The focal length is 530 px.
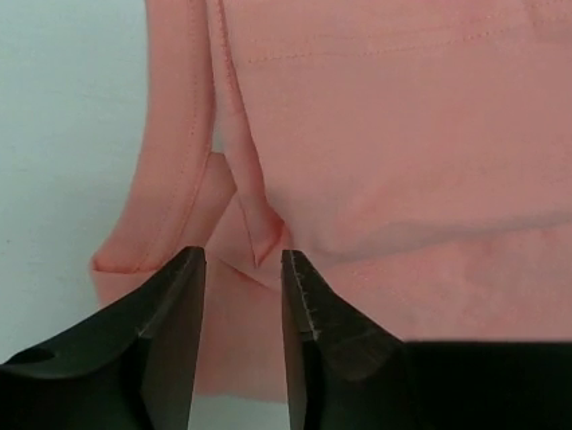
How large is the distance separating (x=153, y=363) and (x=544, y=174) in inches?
7.31

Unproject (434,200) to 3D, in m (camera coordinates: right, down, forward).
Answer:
(0.058, -0.006, 0.209)

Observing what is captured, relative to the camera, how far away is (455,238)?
0.217m

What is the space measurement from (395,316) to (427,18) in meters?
0.121

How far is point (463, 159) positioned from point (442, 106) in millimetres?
22

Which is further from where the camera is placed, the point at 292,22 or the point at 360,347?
the point at 292,22

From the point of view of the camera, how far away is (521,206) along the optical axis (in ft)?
0.704

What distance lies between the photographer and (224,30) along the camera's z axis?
196mm

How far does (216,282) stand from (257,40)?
0.098 metres

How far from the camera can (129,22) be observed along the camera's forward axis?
20.4 cm

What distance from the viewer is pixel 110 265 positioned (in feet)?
0.744

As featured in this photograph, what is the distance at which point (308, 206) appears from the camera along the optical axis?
0.200 m

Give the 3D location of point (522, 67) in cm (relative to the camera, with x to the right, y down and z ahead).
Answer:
(9.3, -5.8, 21.0)

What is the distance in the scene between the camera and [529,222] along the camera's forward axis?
217 millimetres

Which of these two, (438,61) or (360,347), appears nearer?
(360,347)

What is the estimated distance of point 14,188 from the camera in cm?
21.7

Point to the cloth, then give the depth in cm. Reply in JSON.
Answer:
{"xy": [431, 116], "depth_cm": 20.8}

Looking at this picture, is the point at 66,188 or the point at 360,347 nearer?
the point at 360,347
